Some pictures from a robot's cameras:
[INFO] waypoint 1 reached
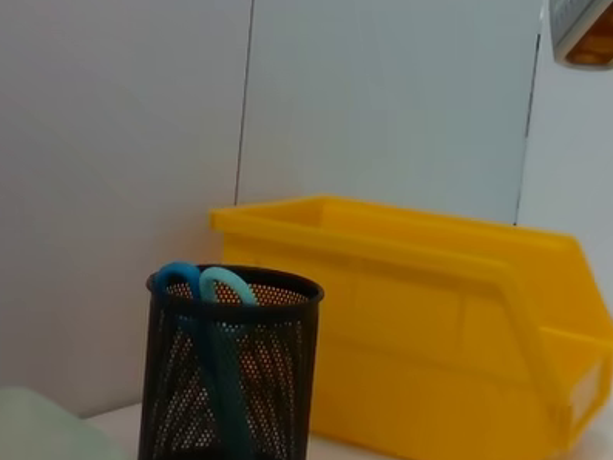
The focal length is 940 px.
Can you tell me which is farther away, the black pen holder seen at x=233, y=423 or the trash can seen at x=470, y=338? The trash can.
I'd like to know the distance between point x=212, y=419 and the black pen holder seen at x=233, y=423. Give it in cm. 1.0 cm.
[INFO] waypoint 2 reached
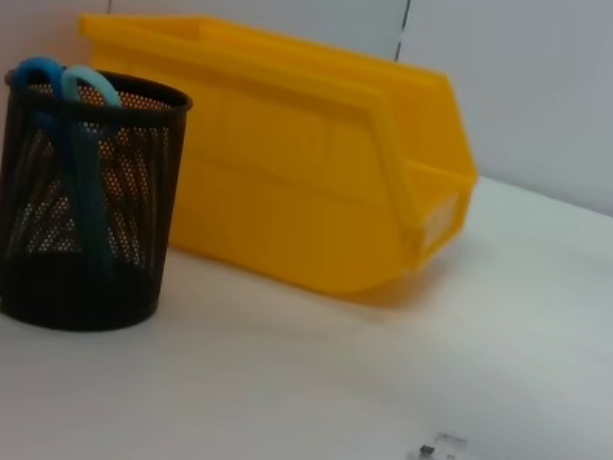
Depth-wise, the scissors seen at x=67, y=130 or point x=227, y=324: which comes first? The scissors seen at x=67, y=130.
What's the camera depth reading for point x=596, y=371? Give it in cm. 49.2 cm.
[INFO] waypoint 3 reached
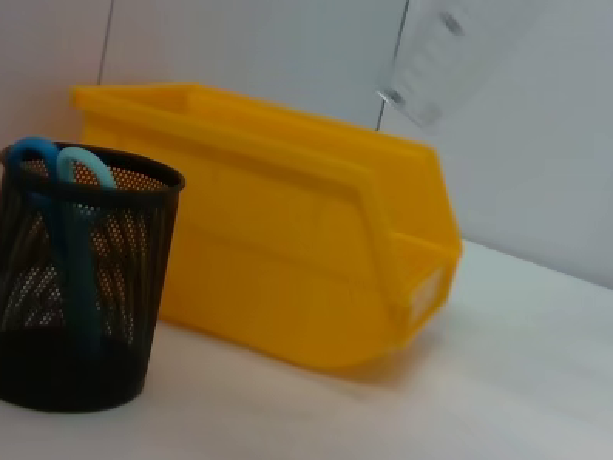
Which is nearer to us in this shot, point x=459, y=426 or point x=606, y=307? Point x=459, y=426.
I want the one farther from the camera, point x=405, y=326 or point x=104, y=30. Point x=104, y=30.
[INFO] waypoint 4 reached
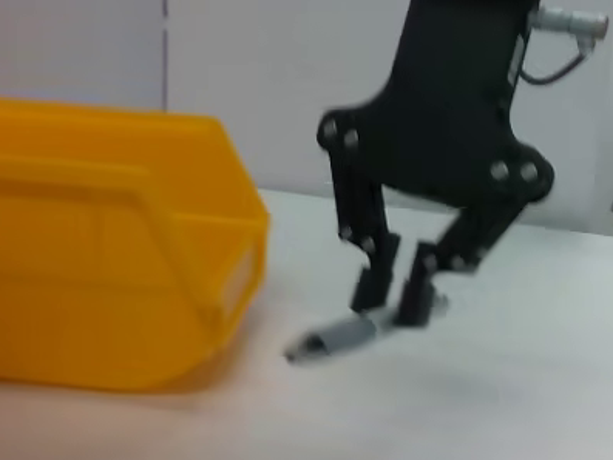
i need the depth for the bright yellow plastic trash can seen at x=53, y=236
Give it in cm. 45.0 cm.
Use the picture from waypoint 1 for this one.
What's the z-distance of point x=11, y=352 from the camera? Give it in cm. 50.0 cm.
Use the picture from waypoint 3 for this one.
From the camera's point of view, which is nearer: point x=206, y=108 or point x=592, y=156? Point x=206, y=108.
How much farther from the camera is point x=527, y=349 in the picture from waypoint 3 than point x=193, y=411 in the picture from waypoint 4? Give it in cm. 16.7 cm.
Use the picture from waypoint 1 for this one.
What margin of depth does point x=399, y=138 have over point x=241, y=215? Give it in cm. 20.5 cm.
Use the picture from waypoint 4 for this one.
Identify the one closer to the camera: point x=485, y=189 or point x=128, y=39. Point x=485, y=189.
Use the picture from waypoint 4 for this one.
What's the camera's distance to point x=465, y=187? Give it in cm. 34.7 cm.
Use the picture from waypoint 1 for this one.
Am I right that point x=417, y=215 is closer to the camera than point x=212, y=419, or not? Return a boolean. False
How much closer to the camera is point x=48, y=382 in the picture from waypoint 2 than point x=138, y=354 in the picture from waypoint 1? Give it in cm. 18.8 cm.
